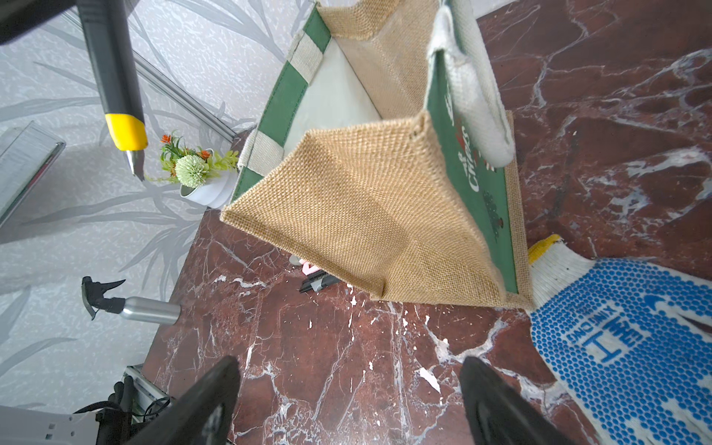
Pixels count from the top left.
Please estimate how far pixel x=454, y=416 lies from pixel x=304, y=385.
A: 20.3 centimeters
B: 10.3 centimeters
=> A
Please estimate how far pixel x=287, y=77 lies from pixel x=481, y=58.
A: 38.3 centimeters
B: 17.6 centimeters
=> B
Please estimate how far pixel x=359, y=300 lies from pixel x=89, y=77.
A: 21.2 centimeters
B: 33.8 centimeters
C: 86.1 centimeters
D: 54.0 centimeters
=> C
